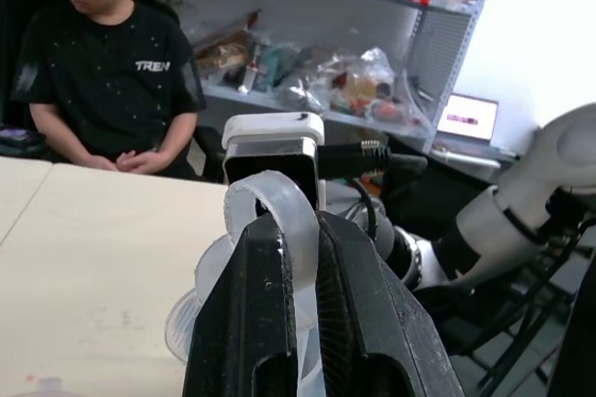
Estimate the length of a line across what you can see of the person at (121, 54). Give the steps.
Actual span: about 41.3 cm
Opposite edges: (22, 44), (193, 62)
Span in the image = sqrt((193 - 22)^2 + (62 - 44)^2) = 172 px
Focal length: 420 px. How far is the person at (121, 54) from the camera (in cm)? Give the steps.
Distance from the camera = focal length * actual span / span in the image = 420 * 41.3 / 172 = 100.8 cm
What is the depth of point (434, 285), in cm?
35.4
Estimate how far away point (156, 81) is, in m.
1.061
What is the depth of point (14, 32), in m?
1.027
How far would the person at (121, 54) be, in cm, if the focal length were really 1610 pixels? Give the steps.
Distance from the camera = focal length * actual span / span in the image = 1610 * 41.3 / 172 = 386.6 cm
